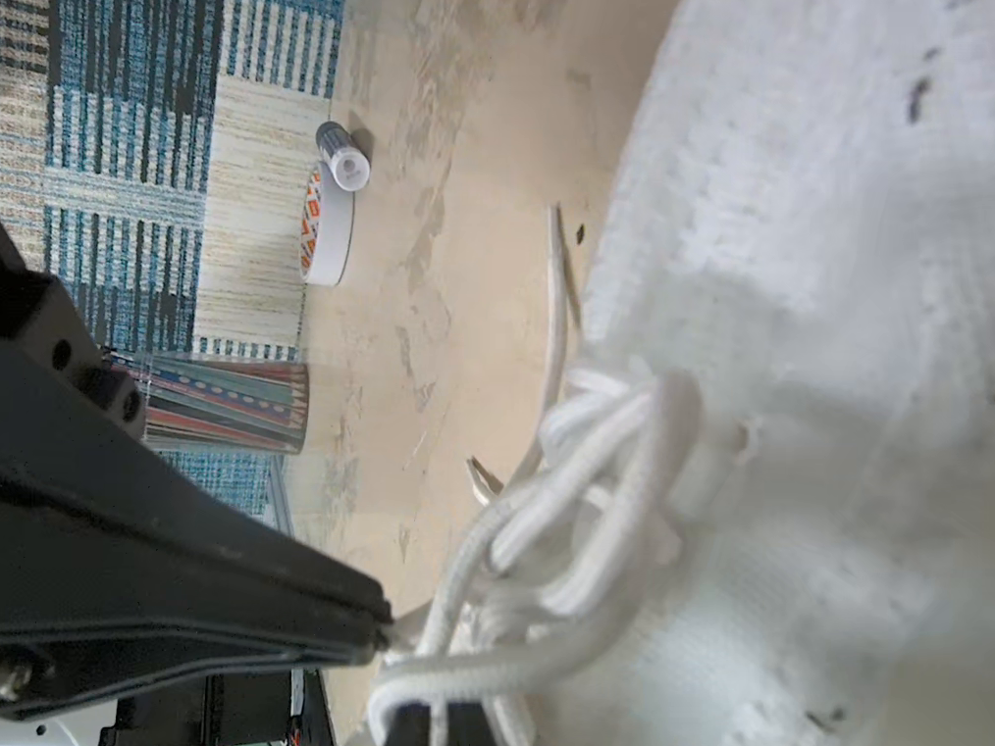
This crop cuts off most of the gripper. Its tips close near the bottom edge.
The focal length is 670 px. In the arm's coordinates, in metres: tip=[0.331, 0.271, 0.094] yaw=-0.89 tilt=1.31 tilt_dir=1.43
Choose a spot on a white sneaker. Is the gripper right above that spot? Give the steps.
White sneaker: at (929, 243)
Where the gripper would land: (670, 720)
Error right in the image ≈ 0.054 m
Error up in the image ≈ 0.057 m
Image right, in the arm's axes = (cos(yaw), sin(yaw)) = (cos(-0.89), sin(-0.89)) = (0.629, -0.777)
Image up, in the arm's axes = (-sin(yaw), cos(yaw)) = (0.777, 0.629)
Move = error right × image right + error up × image up = 0.054 × (0.629, -0.777) + 0.057 × (0.777, 0.629) = (0.078, -0.006) m
Target = tip + move = (0.331, 0.271) + (0.078, -0.006) = (0.409, 0.265) m
Length of the move = √(0.078² + (-0.006)²) = 0.078 m
Lined up (within 0.02 m)? 0.078 ≥ 0.02, so no
